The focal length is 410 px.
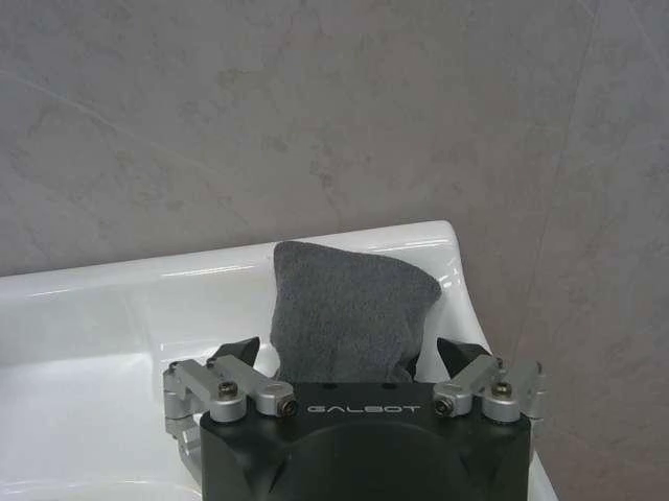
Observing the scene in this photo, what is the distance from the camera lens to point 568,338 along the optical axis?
385 mm

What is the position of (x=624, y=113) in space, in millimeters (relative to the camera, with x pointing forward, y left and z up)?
(251, -186, 89)

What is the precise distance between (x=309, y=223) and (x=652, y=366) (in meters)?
0.40

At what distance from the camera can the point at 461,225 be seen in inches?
11.69

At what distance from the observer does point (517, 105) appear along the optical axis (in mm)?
245

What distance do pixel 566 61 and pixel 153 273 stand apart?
11.39 inches

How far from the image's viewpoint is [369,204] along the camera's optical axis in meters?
0.28

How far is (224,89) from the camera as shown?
0.748ft

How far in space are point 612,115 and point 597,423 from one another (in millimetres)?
406

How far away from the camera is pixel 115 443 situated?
0.856 ft

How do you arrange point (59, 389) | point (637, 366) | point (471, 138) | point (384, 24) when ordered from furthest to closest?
1. point (637, 366)
2. point (59, 389)
3. point (471, 138)
4. point (384, 24)

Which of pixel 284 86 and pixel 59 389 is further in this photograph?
pixel 59 389

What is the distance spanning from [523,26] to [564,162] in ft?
0.32

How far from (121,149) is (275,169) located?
3.65 inches

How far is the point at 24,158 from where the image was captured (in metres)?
0.24

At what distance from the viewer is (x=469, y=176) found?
0.893 feet

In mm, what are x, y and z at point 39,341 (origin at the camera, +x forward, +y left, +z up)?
(299, 213, -65)

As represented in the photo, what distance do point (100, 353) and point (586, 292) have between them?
400 mm

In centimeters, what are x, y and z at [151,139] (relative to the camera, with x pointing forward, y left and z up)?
(24.2, 10.6, 6.9)

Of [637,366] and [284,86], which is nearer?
[284,86]

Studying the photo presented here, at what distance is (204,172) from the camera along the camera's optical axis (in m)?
0.26

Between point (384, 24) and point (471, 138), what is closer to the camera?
point (384, 24)

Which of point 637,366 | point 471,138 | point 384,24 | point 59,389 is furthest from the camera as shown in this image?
point 637,366
